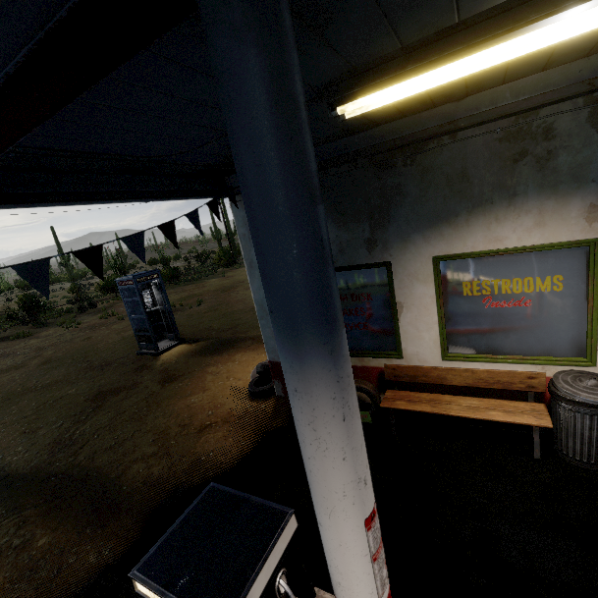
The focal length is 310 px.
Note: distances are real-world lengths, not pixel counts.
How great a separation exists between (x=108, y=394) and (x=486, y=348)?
877cm

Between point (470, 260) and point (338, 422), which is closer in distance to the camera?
point (338, 422)

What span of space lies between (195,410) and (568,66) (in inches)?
294

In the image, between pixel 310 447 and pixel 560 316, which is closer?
pixel 310 447

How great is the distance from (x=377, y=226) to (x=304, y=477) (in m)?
3.67

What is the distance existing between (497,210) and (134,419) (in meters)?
7.55

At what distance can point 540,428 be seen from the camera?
4.28 m

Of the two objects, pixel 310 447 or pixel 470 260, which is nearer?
pixel 310 447

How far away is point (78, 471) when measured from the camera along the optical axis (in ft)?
17.7

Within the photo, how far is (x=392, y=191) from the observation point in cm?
433

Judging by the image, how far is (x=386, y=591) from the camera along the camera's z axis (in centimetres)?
147

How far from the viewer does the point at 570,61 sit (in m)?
3.00

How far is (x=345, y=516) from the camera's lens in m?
1.29

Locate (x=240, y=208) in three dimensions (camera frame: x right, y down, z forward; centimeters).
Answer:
(-105, -160, 561)

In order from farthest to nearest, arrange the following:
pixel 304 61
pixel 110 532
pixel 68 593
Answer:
pixel 110 532 > pixel 68 593 > pixel 304 61

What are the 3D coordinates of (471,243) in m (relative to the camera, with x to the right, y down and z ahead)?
(2.24, -0.72, 4.06)

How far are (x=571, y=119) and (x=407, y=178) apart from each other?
1704mm

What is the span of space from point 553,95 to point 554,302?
2.29m

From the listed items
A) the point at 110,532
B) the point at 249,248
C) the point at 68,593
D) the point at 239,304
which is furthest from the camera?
the point at 239,304

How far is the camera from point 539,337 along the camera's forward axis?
13.3 ft

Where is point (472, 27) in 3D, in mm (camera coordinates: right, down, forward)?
(1057, -1647, 1916)

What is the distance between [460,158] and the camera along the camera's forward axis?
384cm

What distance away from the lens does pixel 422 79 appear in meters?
2.14
